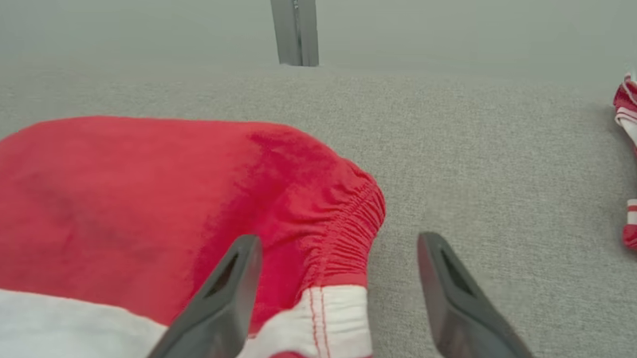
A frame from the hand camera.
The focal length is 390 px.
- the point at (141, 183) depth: 5.8 inches
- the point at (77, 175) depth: 6.0 inches
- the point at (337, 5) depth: 26.3 inches
